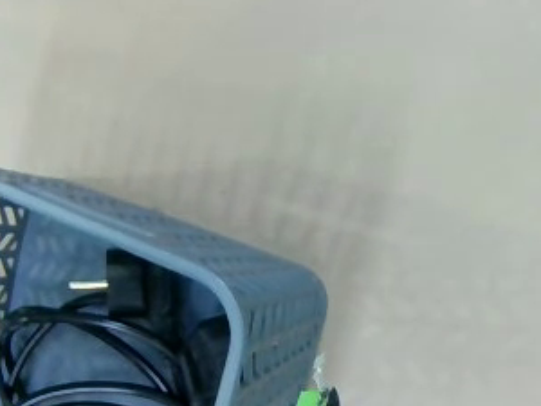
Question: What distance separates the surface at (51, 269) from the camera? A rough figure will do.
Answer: about 39 cm

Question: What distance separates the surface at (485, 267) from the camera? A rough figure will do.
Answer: about 30 cm

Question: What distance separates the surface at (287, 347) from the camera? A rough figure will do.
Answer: about 27 cm

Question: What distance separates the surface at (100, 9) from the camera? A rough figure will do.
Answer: about 39 cm

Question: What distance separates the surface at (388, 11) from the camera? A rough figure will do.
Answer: about 32 cm

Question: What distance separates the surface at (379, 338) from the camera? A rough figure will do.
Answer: about 32 cm

